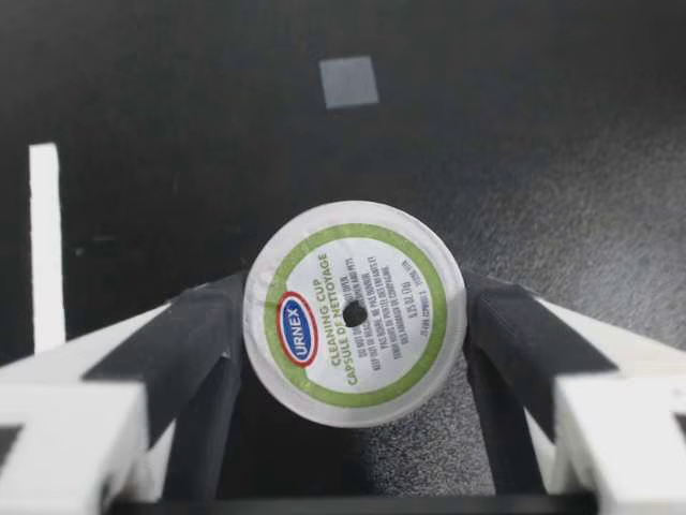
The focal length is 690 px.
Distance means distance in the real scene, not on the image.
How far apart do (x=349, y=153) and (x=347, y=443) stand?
9.2cm

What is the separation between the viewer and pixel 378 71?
23.2 centimetres

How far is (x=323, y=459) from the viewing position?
198 millimetres

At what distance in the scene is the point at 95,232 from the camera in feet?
0.70

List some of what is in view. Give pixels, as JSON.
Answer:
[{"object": "capsule", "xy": [354, 313]}]

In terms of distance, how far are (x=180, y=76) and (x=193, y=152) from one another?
0.03 meters

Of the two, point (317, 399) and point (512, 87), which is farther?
point (512, 87)

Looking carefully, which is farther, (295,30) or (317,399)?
(295,30)

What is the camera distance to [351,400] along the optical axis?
0.380ft

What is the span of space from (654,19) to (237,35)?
147mm

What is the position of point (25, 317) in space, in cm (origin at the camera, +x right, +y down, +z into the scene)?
(-10.2, 1.9, 20.5)

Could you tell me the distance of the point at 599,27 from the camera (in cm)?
24.1

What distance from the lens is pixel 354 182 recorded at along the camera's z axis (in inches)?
8.73

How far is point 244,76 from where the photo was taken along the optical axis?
22.9 cm

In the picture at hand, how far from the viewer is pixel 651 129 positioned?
23.2 cm

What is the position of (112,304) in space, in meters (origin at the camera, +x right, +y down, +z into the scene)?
(-0.076, 0.015, 0.207)

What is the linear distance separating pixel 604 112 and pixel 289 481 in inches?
6.20
